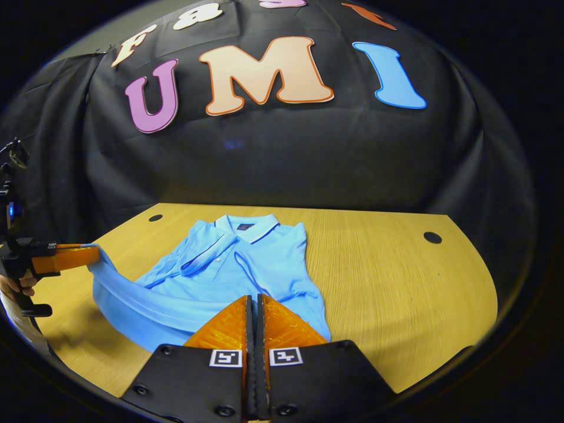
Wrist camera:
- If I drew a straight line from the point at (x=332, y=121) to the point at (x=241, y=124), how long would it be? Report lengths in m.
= 0.252
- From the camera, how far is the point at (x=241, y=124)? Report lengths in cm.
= 47.2
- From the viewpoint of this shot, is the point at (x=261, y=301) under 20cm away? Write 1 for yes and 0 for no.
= 1
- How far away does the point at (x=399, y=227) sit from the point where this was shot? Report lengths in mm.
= 435
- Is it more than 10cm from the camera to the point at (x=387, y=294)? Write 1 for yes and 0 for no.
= 1
